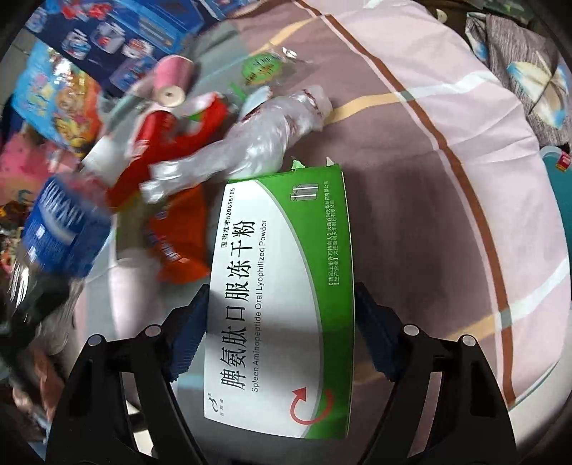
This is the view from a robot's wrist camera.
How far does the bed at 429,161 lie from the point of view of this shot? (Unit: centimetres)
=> I'd estimate 13.1 cm.
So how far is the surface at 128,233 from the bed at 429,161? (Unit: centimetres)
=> I'd say 27.3 cm.
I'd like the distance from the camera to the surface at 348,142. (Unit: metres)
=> Roughly 0.162 m from the viewpoint.
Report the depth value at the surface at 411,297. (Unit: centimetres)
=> 11.9 cm or so.
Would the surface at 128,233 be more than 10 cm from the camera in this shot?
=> yes
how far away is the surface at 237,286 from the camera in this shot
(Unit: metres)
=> Estimated at 0.102 m.
